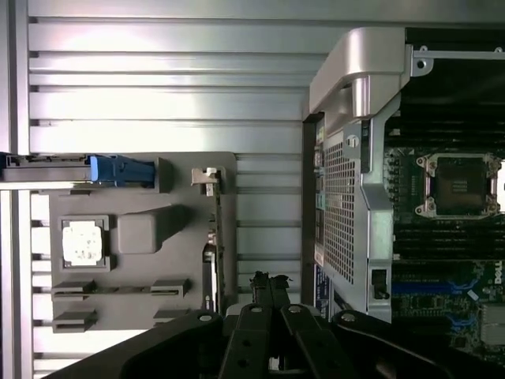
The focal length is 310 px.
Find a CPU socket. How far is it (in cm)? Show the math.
Pixel: (460, 181)
Opposite edges: (425, 185), (497, 187)
Size in the image = sqrt((497 - 425)^2 + (187 - 185)^2) = 72 px
Real size ≈ 8.2 cm
Distance from the camera = focal length * real size / size in the image = 310 * 8.2 / 72 = 35.3 cm
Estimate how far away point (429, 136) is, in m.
0.349
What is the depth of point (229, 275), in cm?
36.6
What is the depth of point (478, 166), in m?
0.351
